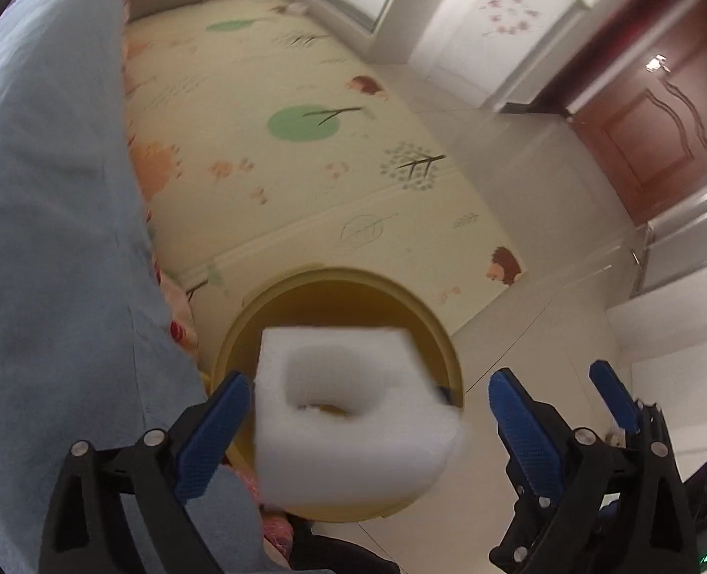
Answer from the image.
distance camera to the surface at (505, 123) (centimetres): 115
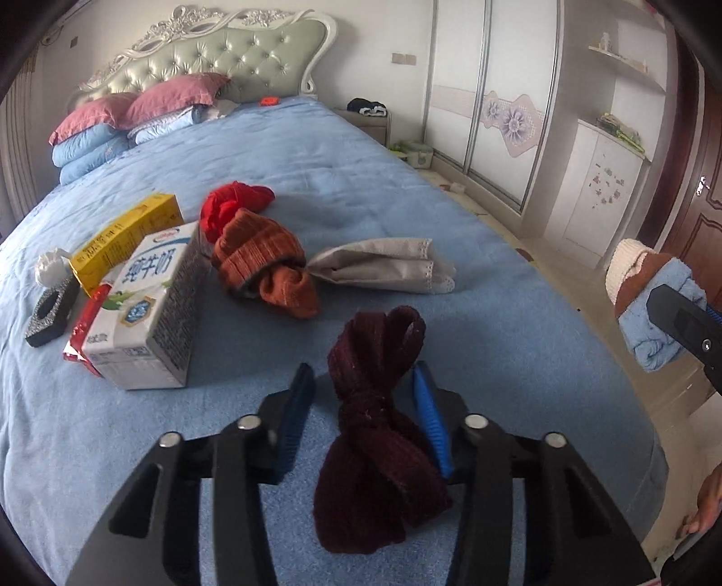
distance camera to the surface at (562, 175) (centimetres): 104
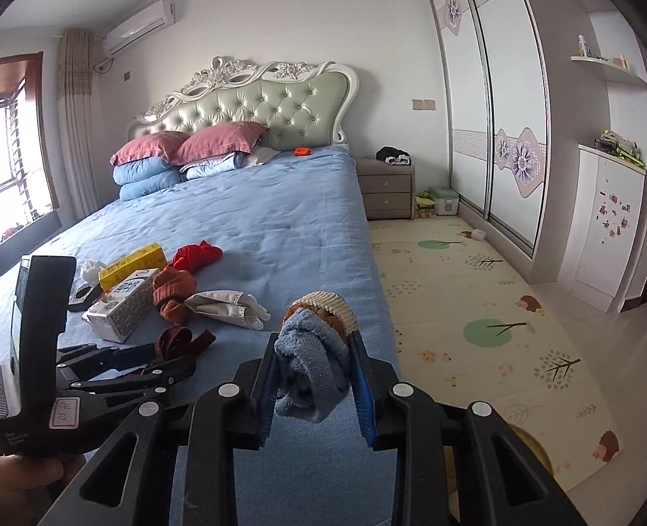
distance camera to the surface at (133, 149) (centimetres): 149
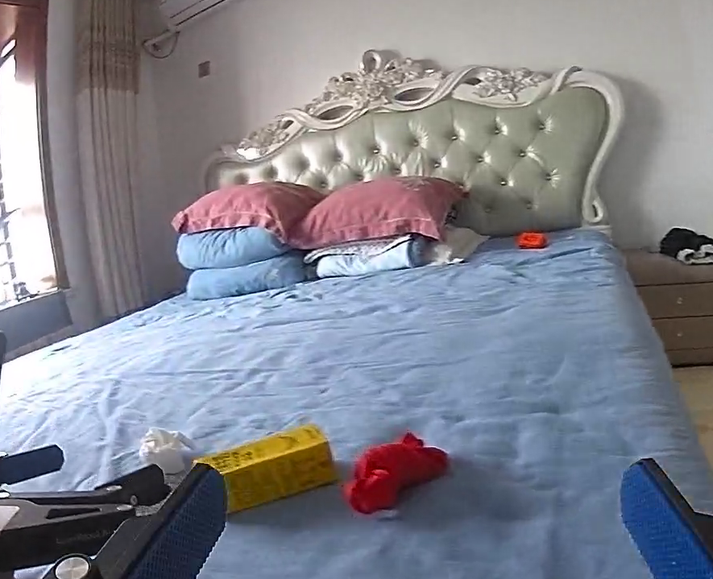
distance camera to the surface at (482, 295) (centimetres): 106
